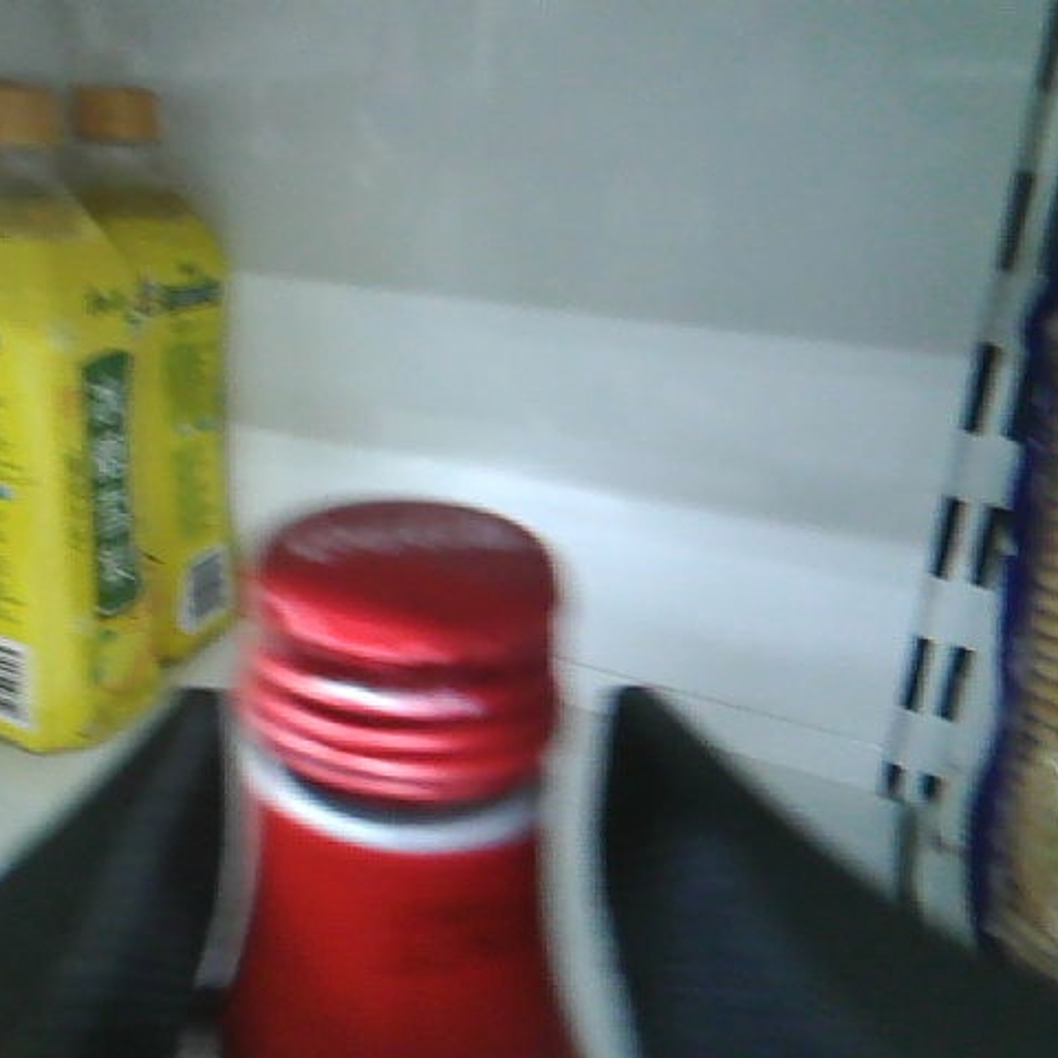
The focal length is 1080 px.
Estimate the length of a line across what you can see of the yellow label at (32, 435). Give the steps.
Real size ≈ 17.3 cm
Endpoints: (15, 238), (61, 745)
Apparent size = √((61 − 15)² + (745 − 238)²) = 509 px
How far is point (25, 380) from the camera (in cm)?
33.8
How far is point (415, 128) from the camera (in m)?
0.400
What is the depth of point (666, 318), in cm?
38.2
